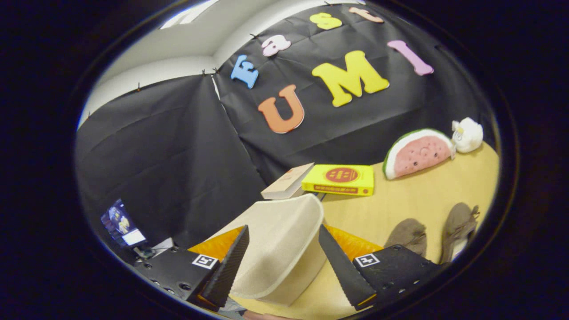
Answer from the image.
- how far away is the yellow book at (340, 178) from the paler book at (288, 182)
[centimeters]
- About 21.7 cm
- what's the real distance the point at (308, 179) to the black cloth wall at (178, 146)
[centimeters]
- About 93.5 cm
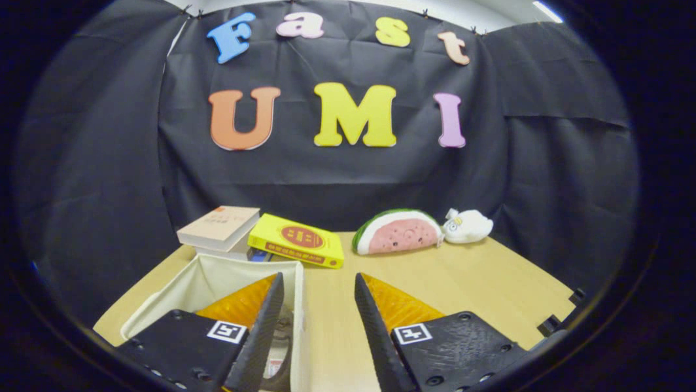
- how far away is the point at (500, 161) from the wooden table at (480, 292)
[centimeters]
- About 91.8 cm
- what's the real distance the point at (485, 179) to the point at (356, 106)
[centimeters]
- About 81.3 cm
